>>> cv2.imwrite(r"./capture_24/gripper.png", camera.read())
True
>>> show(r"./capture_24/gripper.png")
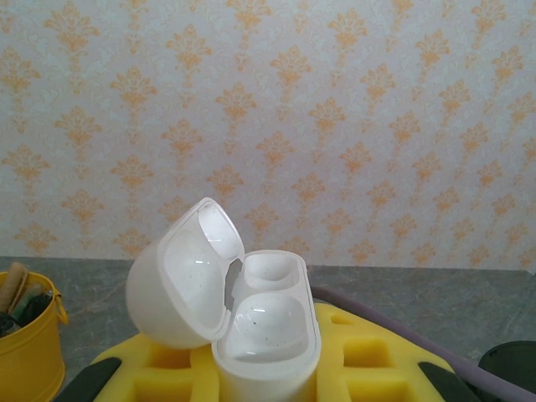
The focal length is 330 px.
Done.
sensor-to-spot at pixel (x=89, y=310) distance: 45.1 centimetres
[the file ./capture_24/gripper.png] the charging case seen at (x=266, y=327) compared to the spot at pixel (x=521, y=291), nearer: The charging case seen at (x=266, y=327)
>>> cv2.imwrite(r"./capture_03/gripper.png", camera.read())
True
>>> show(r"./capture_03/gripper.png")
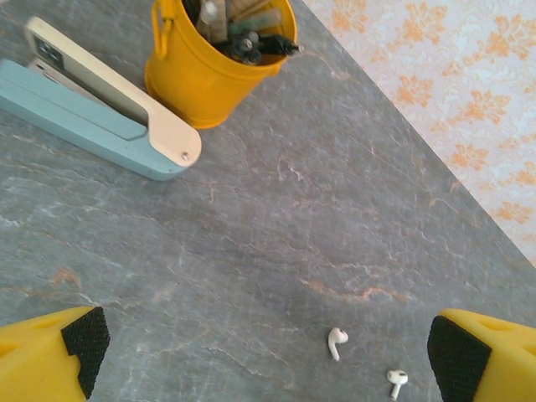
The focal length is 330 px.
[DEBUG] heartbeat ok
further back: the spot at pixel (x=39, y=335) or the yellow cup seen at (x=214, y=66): The yellow cup seen at (x=214, y=66)
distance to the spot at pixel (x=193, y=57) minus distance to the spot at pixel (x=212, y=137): -10.2 centimetres
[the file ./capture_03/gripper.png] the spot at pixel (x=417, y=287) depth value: 44.6 centimetres
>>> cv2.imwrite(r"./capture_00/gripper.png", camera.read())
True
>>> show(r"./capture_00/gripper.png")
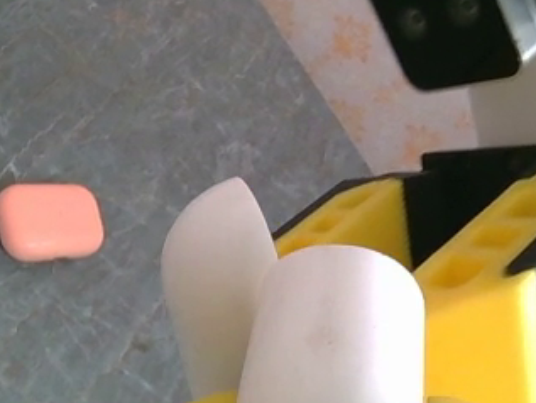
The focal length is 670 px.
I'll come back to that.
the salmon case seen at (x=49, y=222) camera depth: 38.1 centimetres
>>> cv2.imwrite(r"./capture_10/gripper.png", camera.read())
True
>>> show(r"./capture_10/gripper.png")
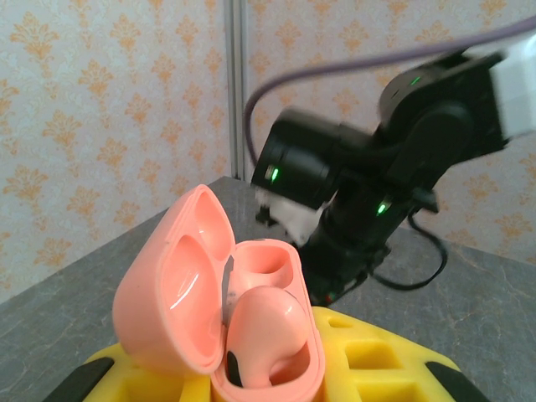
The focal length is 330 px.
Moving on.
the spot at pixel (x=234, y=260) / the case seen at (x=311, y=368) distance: 4.1 centimetres
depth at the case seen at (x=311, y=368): 5.8 centimetres
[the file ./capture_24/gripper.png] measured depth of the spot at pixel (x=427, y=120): 55.2 centimetres
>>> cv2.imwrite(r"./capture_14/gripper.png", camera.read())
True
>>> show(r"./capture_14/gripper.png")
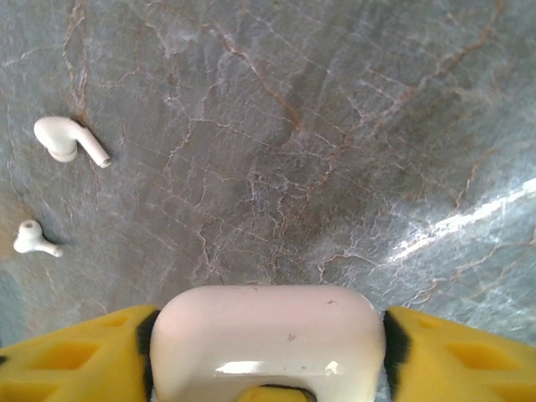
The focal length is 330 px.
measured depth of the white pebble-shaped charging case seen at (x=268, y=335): 7.2 centimetres
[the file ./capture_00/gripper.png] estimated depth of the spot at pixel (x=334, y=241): 16.0 centimetres
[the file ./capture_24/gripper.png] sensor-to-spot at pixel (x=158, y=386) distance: 5.7 centimetres
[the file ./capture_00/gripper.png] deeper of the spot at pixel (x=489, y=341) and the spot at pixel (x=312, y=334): The spot at pixel (x=489, y=341)
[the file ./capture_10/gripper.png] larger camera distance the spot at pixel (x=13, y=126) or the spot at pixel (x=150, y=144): The spot at pixel (x=150, y=144)
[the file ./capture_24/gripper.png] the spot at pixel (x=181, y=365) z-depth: 6.9 centimetres
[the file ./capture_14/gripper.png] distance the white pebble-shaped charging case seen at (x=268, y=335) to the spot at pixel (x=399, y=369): 3.7 centimetres
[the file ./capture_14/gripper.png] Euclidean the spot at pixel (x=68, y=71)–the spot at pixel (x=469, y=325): 19.1 centimetres
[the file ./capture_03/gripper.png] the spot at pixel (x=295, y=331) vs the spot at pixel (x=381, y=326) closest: The spot at pixel (x=295, y=331)
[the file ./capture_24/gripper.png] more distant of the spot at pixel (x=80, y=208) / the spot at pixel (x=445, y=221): The spot at pixel (x=445, y=221)
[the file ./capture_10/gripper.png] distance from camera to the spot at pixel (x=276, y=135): 24.6 centimetres
